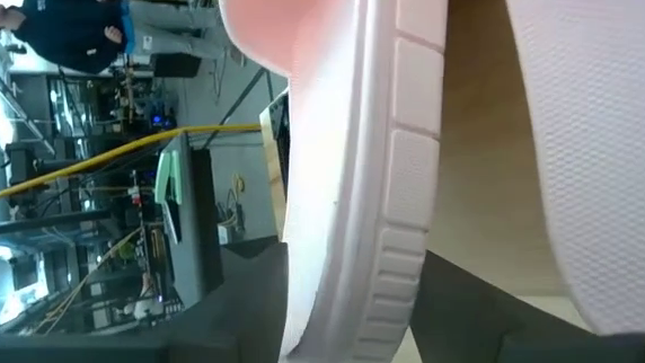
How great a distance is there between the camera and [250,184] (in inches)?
124.70

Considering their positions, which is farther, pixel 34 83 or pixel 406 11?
pixel 34 83

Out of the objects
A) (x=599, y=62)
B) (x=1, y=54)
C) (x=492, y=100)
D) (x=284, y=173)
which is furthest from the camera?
(x=1, y=54)

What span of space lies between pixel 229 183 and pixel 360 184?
375.0 cm

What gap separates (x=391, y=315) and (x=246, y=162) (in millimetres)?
3198

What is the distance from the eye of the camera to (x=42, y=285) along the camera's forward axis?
388.4 cm

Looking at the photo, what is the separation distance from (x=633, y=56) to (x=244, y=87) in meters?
3.284

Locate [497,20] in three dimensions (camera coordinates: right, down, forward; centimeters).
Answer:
(13.5, -12.4, 28.6)

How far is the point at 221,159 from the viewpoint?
3.883 metres

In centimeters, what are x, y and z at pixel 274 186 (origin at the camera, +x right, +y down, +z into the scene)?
(-9.4, 1.0, 72.0)

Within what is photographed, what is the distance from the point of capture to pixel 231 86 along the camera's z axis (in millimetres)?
3433

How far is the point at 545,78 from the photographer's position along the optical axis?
91 millimetres

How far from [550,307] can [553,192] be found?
23.1 centimetres

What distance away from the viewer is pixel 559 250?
0.291ft

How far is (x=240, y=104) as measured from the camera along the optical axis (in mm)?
3313

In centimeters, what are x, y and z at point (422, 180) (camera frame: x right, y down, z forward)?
(2.4, 0.0, 9.0)

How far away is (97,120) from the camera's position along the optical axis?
439.1cm

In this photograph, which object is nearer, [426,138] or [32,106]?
[426,138]

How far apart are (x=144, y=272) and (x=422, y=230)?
4092 mm

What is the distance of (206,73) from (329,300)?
443.0 cm

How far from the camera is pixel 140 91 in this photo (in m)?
4.731

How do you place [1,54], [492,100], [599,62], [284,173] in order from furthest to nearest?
1. [1,54]
2. [284,173]
3. [492,100]
4. [599,62]
